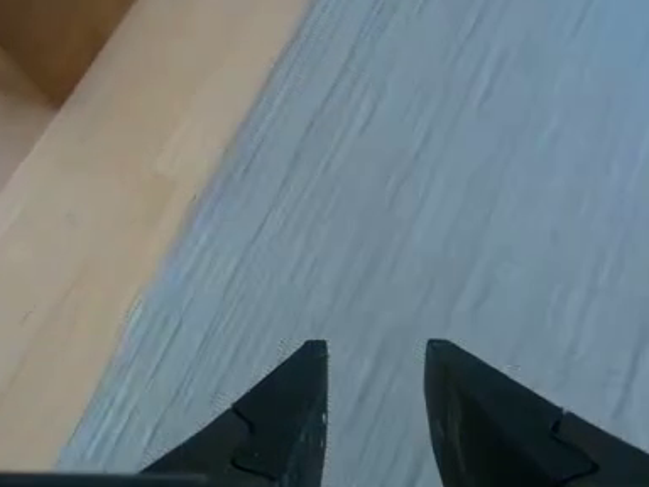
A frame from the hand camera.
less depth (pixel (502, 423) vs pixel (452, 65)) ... pixel (502, 423)
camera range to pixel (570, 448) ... 0.063 m
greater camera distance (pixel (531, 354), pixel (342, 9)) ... pixel (342, 9)
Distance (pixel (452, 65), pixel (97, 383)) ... 0.154 m
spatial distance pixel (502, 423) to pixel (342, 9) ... 0.173 m
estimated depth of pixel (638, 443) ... 0.142 m
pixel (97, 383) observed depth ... 0.159 m
